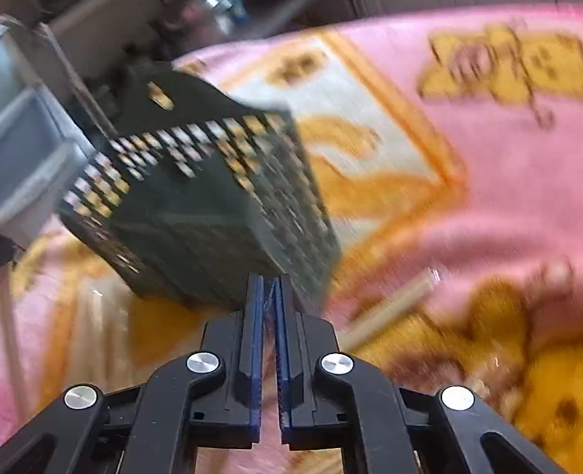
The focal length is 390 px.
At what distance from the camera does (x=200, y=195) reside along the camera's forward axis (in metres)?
0.227

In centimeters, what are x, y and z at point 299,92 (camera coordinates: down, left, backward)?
(-17.4, -1.0, -44.8)

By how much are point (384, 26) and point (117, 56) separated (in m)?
0.966

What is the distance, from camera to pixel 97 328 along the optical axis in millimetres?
319

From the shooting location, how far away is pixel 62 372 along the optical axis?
0.979 ft

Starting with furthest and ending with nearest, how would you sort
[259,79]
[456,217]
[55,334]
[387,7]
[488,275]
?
1. [387,7]
2. [259,79]
3. [55,334]
4. [456,217]
5. [488,275]

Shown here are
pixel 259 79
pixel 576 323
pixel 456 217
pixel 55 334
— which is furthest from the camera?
pixel 259 79

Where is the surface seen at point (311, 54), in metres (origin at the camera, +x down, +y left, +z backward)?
(-0.255, -0.030, -0.506)

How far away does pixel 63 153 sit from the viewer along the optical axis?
0.772 m

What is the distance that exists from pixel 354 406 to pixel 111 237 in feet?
0.741

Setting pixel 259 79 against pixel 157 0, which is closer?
pixel 259 79

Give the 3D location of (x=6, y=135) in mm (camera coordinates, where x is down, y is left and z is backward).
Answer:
(-200, 607, -648)

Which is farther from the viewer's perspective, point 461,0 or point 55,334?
point 461,0

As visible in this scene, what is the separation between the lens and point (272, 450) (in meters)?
0.207

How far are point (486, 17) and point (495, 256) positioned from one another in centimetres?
38.4

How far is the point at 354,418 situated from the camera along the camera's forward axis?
2.73 inches

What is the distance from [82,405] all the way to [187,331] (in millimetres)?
226

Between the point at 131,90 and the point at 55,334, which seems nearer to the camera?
the point at 131,90

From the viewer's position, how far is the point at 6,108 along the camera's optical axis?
63.2 cm

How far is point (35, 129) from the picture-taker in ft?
2.323

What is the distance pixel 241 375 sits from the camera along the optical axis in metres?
0.083

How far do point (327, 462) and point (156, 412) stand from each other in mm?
162

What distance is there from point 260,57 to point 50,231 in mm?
414
